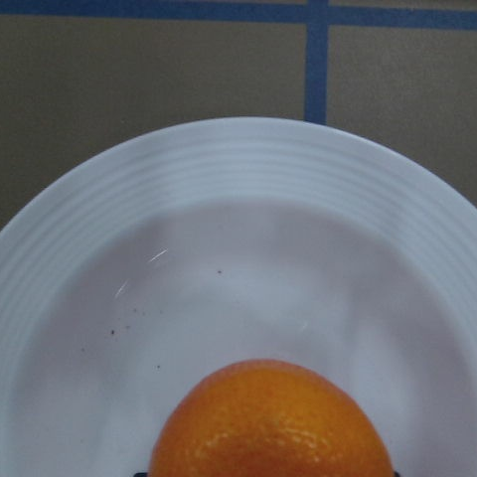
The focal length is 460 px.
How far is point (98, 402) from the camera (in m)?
0.179
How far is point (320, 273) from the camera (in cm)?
18.2
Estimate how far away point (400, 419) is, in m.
0.177
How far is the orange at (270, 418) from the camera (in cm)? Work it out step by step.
Actual size ≈ 6.5 cm
Edge pixels: (169, 418), (367, 418)
Size in the image = 367 - 169 = 198 px
Distance from the camera = focal length · actual size / size in the image = 460 · 6.5 / 198 = 15.1 cm
